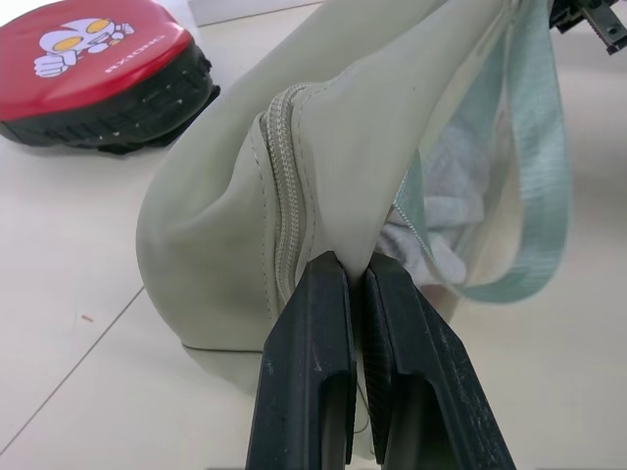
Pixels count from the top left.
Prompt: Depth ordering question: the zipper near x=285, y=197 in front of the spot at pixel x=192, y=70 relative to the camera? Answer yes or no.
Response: Yes.

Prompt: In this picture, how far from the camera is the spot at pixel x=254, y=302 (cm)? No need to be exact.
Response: Approximately 13 centimetres.

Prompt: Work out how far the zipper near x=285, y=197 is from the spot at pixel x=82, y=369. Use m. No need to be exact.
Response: They're about 0.20 metres apart.

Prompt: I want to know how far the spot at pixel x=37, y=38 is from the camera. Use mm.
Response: 358 millimetres from the camera.

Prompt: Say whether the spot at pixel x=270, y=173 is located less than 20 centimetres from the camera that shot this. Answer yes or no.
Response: Yes.

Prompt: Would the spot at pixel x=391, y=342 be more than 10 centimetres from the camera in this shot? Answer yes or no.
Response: No.

